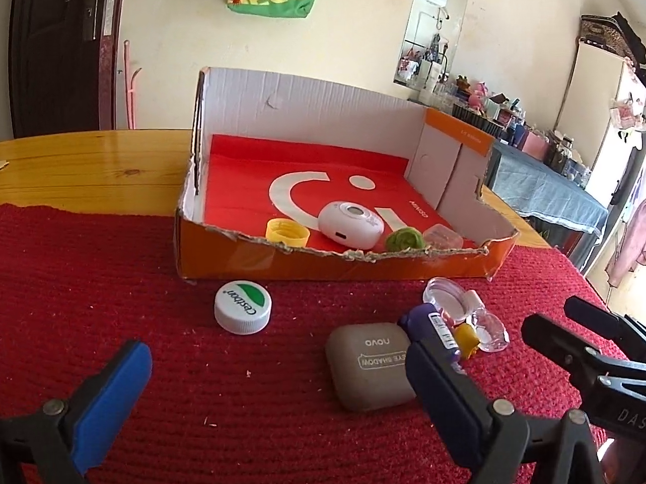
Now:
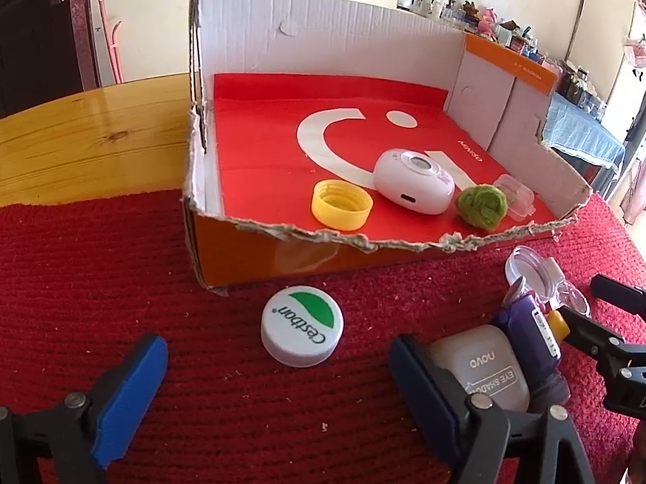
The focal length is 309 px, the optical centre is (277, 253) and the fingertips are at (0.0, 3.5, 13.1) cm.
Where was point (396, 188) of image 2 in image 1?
[331, 228]
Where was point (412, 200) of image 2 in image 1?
[344, 237]
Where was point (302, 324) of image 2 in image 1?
[242, 302]
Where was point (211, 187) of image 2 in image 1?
[197, 215]
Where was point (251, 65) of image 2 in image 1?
[242, 130]
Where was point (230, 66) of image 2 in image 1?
[225, 129]
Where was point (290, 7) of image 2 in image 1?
[278, 84]
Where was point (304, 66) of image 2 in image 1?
[284, 134]
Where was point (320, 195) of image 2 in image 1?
[273, 228]
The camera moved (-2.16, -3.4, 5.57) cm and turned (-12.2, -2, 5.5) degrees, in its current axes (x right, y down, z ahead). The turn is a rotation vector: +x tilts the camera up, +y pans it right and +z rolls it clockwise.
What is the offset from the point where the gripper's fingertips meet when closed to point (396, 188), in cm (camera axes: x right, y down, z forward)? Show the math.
Same point in image 1: (331, 228)
Lens distortion: too large to triangulate
Estimated depth ~ 16.1 cm
Right of the camera ~ 6.6 cm
Down from the camera ~ -3.6 cm
From the fingertips = (right, down, depth) - fingertips = (6.6, -3.6, 16.1) - (0.0, 3.5, 13.1) = (6.6, -7.1, 3.0) cm
Between the fingers? no
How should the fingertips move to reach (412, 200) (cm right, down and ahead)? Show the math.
Same point in image 1: (344, 237)
Lens distortion: too large to triangulate
Estimated depth ~ 15.9 cm
Right of the camera ~ 7.5 cm
Down from the camera ~ -3.0 cm
From the fingertips = (right, down, depth) - fingertips = (7.5, -3.0, 15.9) - (0.0, 3.5, 13.1) = (7.5, -6.5, 2.8) cm
Between the fingers? no
